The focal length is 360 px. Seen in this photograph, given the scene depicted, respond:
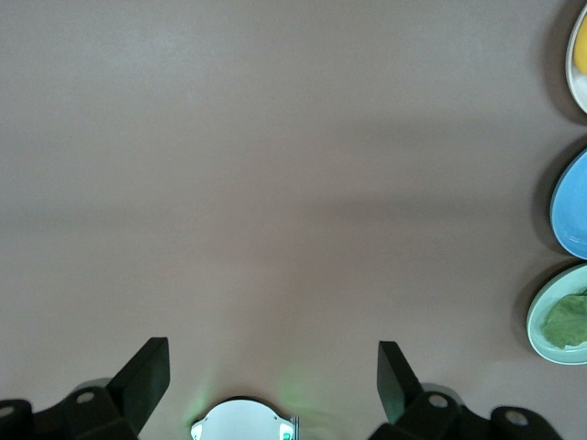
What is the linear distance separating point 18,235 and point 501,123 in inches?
26.70

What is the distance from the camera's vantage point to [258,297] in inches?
21.60

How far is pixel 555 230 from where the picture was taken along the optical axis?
500 millimetres

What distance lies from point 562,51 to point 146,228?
583 mm

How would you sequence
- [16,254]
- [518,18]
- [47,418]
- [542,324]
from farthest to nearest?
[542,324]
[16,254]
[518,18]
[47,418]

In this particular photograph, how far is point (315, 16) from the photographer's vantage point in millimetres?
408

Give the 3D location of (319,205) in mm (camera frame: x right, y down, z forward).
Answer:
(32, -25, 496)

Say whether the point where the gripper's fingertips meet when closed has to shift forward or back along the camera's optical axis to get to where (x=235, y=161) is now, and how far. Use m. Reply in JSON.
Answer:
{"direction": "forward", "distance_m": 0.305}

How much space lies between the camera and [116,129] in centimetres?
45.0

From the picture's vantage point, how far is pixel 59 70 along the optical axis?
42.2 centimetres

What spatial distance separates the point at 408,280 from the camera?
54.4 cm

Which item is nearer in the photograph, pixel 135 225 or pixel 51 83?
pixel 51 83

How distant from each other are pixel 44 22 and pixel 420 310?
0.630 m

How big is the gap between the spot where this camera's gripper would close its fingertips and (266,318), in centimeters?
41.1

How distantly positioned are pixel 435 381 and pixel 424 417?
609mm

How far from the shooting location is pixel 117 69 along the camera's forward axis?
42.4 cm

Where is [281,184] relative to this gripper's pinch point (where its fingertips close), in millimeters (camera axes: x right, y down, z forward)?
(-10, -115, 319)

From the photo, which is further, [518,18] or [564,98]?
[564,98]

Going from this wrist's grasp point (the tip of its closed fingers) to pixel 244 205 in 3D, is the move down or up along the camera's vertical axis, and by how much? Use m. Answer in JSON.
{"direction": "up", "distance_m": 0.087}

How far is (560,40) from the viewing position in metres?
0.425

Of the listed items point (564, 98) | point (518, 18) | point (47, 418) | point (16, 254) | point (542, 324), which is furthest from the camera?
point (542, 324)

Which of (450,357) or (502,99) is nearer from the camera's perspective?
(502,99)

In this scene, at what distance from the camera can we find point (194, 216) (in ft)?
1.631

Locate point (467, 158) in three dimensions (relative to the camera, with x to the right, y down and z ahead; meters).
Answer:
(0.230, -0.089, 0.475)

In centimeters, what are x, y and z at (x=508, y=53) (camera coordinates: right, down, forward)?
(25.8, -20.7, 42.8)

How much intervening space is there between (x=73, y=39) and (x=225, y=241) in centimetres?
30.4

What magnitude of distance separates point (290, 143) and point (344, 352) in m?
0.356
